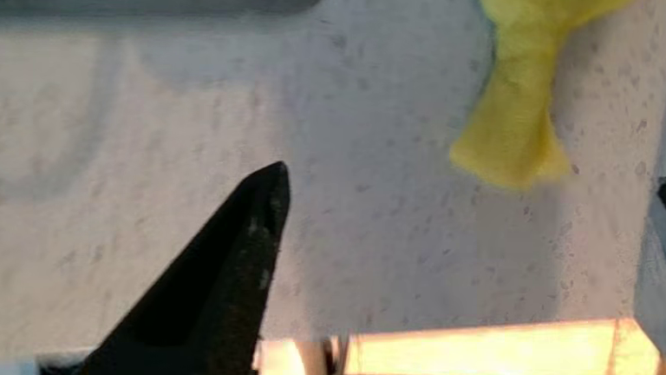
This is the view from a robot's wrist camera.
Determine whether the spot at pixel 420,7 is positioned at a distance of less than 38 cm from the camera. Yes.
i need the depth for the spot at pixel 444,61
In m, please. 0.168
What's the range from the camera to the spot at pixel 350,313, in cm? 19.4
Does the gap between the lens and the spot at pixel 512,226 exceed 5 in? Yes.
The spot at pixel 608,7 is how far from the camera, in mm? 148
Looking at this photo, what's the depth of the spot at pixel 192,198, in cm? 18.1
